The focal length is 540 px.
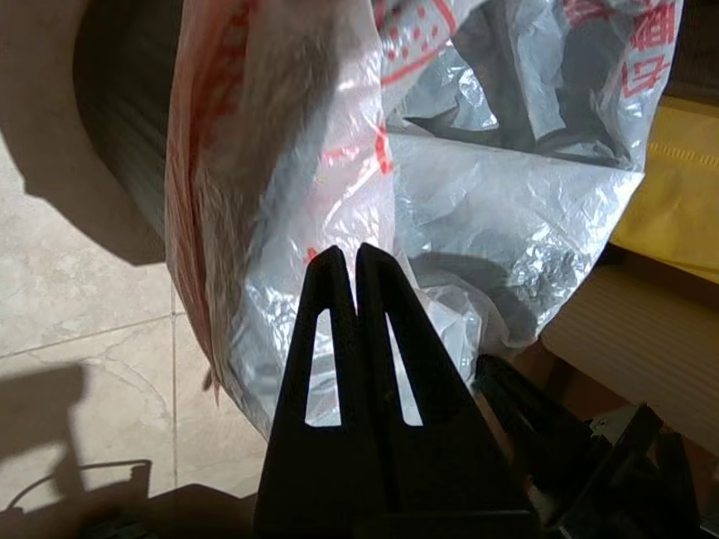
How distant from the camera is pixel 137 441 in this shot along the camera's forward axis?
0.531 meters

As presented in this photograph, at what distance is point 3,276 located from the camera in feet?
1.228

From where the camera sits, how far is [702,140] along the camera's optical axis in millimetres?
545

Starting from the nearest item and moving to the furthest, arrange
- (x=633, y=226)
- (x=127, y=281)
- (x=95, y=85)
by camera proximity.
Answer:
(x=95, y=85) < (x=127, y=281) < (x=633, y=226)

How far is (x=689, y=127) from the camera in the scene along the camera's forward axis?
545 mm

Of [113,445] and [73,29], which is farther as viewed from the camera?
[113,445]

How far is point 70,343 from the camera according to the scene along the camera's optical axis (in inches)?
17.11

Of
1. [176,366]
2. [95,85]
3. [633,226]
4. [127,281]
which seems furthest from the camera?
[633,226]

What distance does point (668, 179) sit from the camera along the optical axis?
0.579 m

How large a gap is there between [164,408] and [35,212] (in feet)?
0.830

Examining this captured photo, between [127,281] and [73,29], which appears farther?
[127,281]

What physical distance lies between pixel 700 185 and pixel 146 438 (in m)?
0.612

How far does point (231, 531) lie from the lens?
27.99 inches

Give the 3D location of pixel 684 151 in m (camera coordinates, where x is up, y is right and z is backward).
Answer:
(0.113, 0.311, -0.557)

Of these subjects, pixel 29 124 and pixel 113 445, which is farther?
pixel 113 445

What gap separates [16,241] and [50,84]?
4.55 inches

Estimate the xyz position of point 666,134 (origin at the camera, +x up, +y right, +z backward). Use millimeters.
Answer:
(131, 295, -560)

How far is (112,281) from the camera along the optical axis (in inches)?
17.16

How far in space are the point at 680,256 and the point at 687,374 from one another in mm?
151

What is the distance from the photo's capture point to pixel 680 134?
21.75 inches

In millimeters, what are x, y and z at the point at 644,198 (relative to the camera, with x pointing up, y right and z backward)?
(75, 300, -607)

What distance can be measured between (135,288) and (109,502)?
0.852 feet

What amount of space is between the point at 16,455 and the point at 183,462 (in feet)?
0.616
